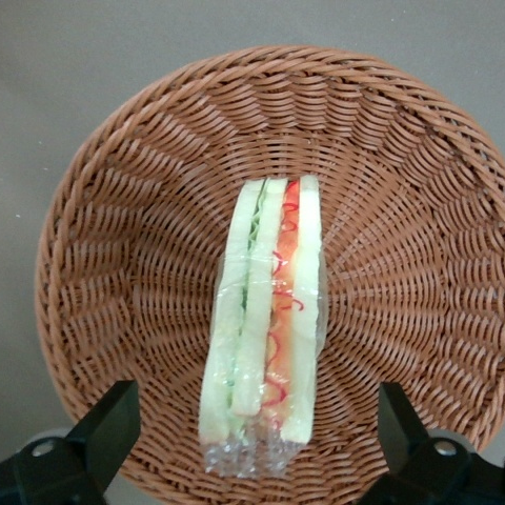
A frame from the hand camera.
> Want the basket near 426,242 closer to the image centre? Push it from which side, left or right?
right
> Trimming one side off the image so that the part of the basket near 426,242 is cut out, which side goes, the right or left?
right
